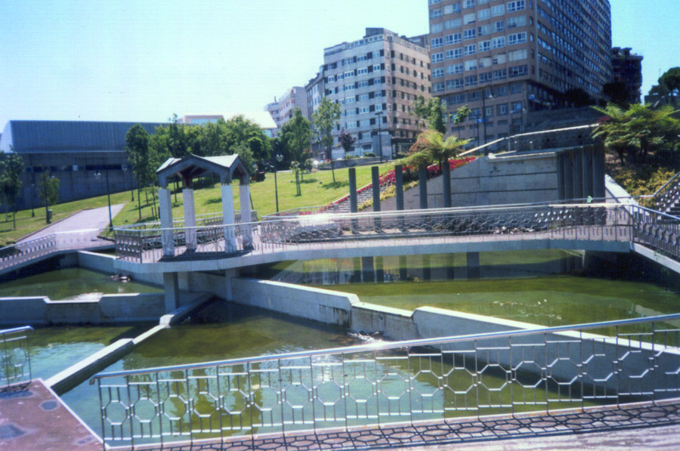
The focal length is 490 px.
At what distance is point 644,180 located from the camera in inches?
899

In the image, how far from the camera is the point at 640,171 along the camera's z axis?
23406 millimetres

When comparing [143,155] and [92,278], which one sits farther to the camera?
[143,155]

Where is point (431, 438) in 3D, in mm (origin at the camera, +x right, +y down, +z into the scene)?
(1081, 2510, 5738)

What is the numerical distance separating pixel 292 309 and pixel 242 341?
7.58ft

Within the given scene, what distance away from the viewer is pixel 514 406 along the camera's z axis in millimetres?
8305

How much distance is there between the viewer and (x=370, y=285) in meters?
17.7

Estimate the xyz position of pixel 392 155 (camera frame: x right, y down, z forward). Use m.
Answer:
(7.65, -10.12, 70.94)

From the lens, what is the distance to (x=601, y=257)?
17.8 metres

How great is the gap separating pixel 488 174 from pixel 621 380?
60.1ft

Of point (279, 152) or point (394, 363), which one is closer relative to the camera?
point (394, 363)

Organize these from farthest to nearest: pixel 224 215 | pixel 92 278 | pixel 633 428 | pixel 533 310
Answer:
pixel 92 278
pixel 224 215
pixel 533 310
pixel 633 428

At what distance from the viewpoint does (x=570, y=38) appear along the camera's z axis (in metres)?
66.1

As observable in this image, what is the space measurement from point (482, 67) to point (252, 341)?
2049 inches

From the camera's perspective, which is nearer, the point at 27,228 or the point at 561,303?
the point at 561,303

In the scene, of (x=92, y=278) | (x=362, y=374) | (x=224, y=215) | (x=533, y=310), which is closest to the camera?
(x=362, y=374)

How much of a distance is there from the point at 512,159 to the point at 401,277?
1029 centimetres

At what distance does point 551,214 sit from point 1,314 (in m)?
20.4

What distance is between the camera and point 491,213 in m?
18.2

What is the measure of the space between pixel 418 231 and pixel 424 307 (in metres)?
7.00

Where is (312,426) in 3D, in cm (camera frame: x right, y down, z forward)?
(-46, 333, 806)

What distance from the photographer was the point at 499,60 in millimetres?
55344

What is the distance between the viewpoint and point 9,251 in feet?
87.1
